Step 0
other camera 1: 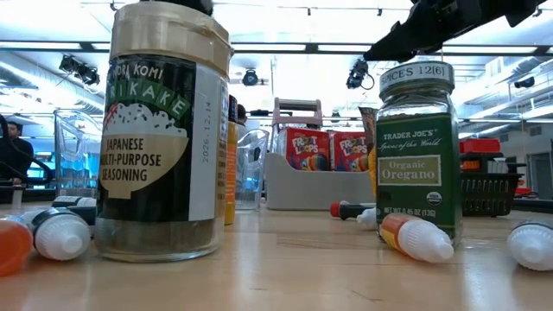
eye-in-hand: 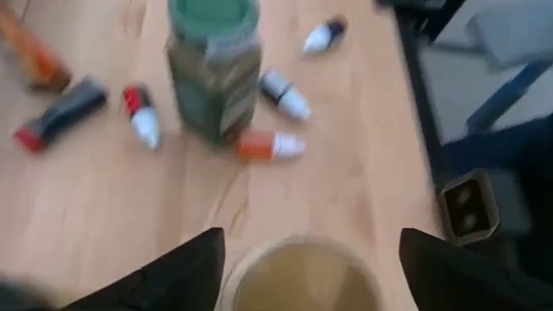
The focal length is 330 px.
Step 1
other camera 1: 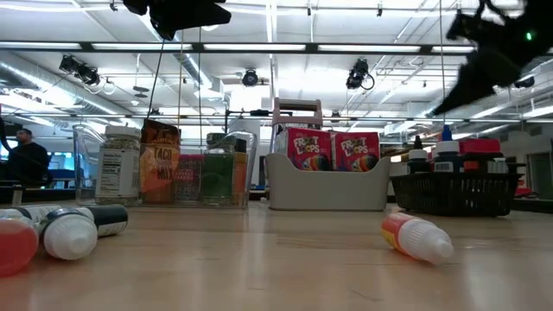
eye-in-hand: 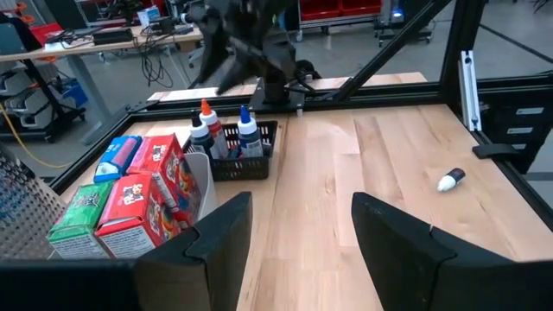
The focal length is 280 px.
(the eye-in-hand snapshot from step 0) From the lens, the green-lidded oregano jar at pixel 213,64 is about 17.1 cm away.
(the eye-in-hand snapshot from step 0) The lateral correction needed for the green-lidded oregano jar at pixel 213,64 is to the left.
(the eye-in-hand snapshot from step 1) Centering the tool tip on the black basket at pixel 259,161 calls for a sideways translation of 4.0 cm to the left.
